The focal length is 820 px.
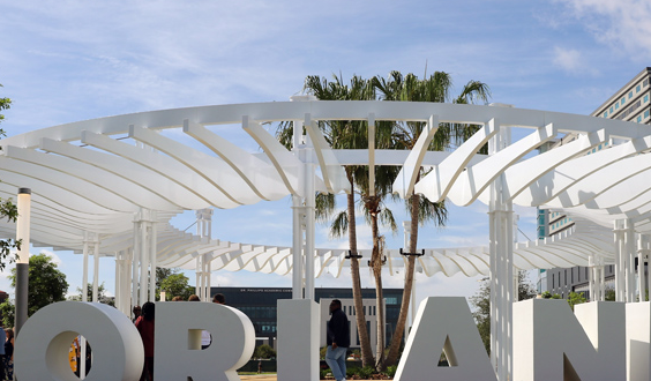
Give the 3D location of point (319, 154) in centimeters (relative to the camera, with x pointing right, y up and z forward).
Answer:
(-10, 63, 1446)

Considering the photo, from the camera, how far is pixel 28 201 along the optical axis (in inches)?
555

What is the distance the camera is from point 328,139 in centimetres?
2330

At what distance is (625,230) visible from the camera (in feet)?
69.4

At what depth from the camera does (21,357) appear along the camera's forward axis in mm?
11196

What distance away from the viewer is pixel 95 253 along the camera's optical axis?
26.3 meters

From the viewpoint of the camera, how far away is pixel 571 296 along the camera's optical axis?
63.2 meters

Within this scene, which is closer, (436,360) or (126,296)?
(436,360)

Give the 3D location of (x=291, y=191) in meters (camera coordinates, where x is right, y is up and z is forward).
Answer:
(-0.65, -0.02, 16.08)

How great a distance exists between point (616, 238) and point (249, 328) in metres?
13.9

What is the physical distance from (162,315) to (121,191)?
8138 mm

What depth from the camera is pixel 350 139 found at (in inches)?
889

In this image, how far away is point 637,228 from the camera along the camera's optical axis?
22.0 meters

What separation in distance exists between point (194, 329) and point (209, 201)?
8.06 m

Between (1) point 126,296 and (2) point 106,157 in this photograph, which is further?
(1) point 126,296

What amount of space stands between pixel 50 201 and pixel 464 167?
1025cm

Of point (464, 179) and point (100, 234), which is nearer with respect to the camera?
point (464, 179)

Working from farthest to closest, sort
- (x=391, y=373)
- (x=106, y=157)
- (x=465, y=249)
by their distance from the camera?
(x=465, y=249) → (x=391, y=373) → (x=106, y=157)

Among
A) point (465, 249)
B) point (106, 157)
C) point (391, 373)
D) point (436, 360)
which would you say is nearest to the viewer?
point (436, 360)

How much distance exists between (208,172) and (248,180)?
3.18ft

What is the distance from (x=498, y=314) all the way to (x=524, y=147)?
4.53 meters

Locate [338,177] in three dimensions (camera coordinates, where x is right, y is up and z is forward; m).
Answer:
(0.30, 0.28, 17.69)

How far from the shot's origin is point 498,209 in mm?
16510
